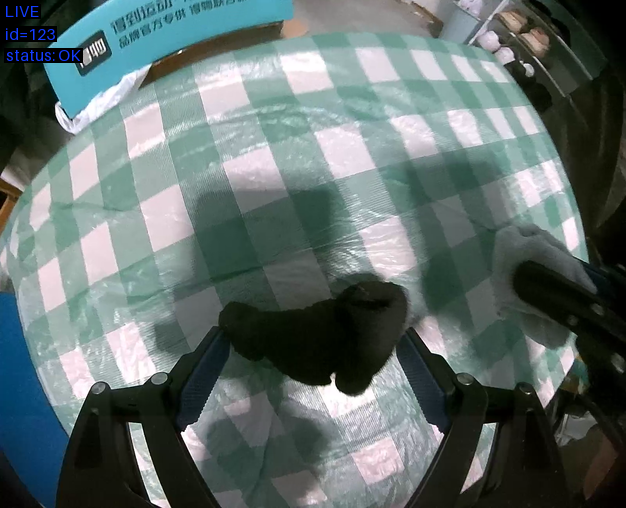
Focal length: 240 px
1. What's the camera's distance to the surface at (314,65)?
12.8 centimetres
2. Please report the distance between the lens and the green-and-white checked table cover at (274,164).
13.3 centimetres
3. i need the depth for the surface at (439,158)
14.8 centimetres
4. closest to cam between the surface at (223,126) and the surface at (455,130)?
the surface at (223,126)
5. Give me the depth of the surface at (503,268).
14.9 centimetres
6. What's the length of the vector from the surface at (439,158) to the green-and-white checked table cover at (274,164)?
12.0 centimetres
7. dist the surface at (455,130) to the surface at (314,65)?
12.3 centimetres
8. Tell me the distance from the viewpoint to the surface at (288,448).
12.0 centimetres
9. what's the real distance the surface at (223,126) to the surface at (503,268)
23.1 centimetres
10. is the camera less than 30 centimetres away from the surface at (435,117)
yes
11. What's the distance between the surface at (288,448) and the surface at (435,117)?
26.3 centimetres
